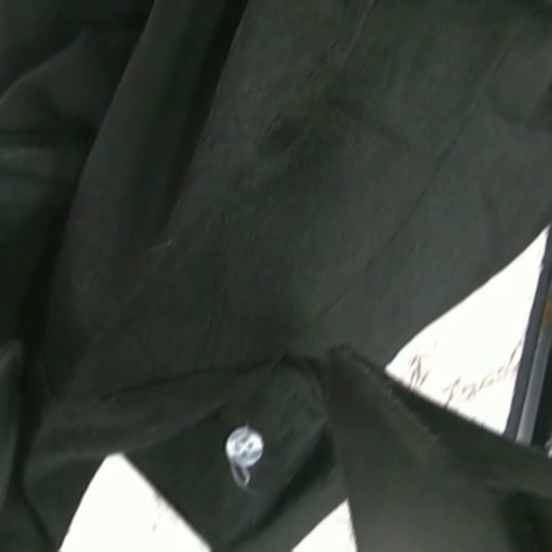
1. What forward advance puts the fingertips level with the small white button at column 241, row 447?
0.8 centimetres.
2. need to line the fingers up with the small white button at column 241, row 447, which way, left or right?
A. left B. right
B.
